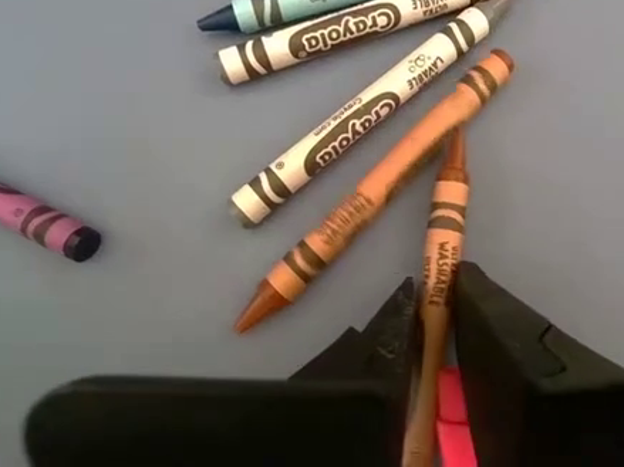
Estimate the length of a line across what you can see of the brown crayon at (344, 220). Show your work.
Actual size ≈ 9.2 cm
Endpoints: (237, 331), (506, 54)
Size in pixels = √((506 − 237)² + (331 − 54)²) = 386 px
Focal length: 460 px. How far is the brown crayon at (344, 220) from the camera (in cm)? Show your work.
Distance from the camera = focal length × actual size ÷ size in pixels = 460 × 9.2 ÷ 386 = 11.0 cm
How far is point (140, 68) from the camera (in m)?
0.12
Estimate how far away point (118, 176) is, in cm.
11.2
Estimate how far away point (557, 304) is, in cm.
10.9
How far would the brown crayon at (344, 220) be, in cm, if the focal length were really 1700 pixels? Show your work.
Distance from the camera = focal length × actual size ÷ size in pixels = 1700 × 9.2 ÷ 386 = 40.5 cm
